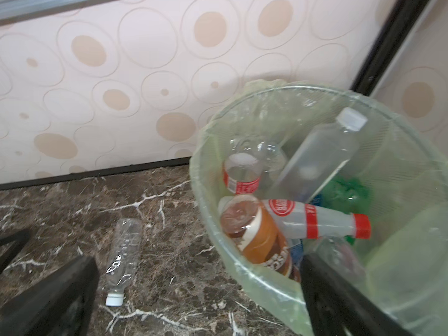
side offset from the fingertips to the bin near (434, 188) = 23.8cm to the right
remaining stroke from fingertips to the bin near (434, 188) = 10.5cm
